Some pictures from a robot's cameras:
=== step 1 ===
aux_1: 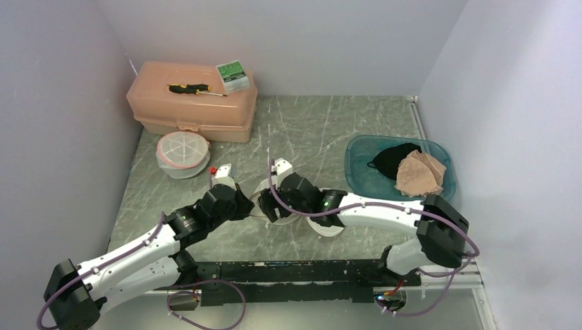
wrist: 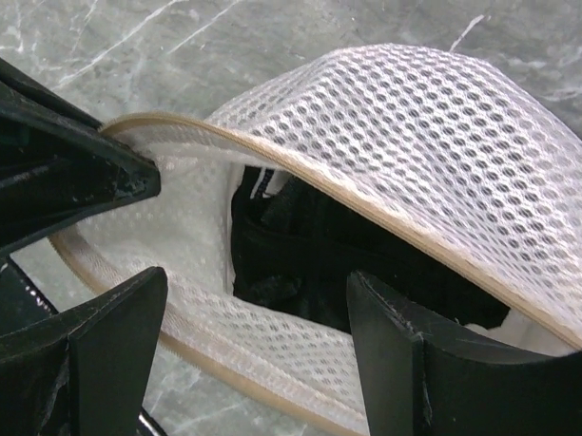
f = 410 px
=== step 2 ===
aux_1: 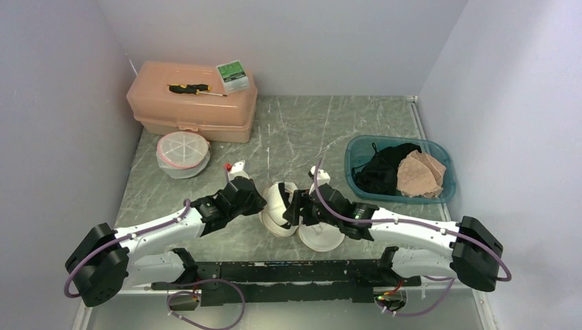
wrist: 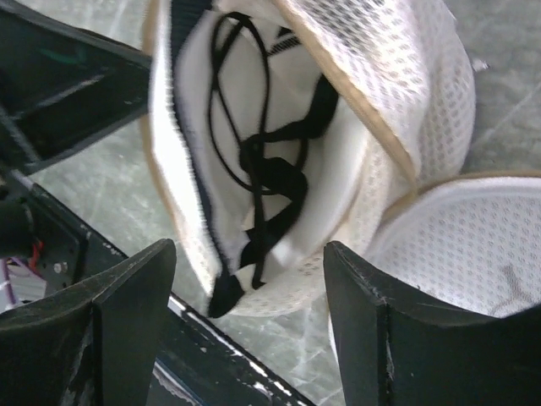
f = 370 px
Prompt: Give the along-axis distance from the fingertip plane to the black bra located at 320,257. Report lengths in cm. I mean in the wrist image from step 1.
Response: 2.3 cm

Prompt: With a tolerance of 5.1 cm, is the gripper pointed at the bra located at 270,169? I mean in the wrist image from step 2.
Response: yes

